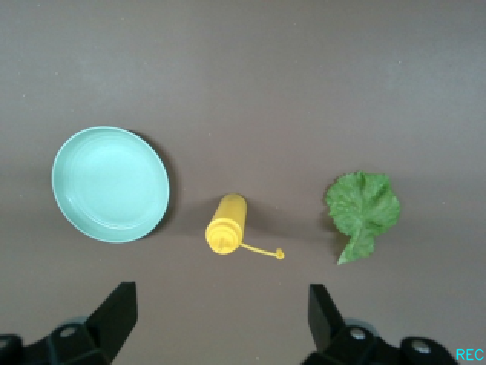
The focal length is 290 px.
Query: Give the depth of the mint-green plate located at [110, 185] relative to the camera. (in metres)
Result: 0.51
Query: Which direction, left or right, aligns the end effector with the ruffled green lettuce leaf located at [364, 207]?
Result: right
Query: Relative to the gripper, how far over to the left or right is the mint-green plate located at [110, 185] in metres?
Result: left by 0.22
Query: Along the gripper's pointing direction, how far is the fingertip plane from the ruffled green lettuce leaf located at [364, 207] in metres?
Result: 0.32
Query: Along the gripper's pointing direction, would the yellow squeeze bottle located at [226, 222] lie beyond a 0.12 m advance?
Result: yep
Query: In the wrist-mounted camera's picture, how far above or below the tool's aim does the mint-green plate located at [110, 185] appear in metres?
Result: up by 0.02
